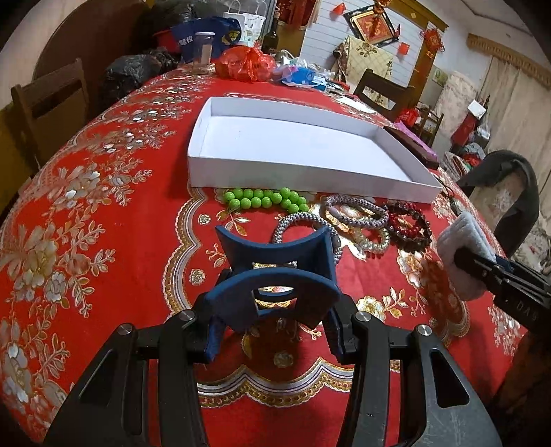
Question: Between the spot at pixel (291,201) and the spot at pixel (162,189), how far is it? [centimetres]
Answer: 12.2 cm

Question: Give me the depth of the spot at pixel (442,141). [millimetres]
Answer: 2500 mm

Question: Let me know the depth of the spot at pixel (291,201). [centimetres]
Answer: 19.0 cm

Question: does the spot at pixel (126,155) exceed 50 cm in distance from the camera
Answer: No

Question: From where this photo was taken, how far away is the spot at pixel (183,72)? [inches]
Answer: 24.6 in

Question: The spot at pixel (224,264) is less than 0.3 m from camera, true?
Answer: Yes

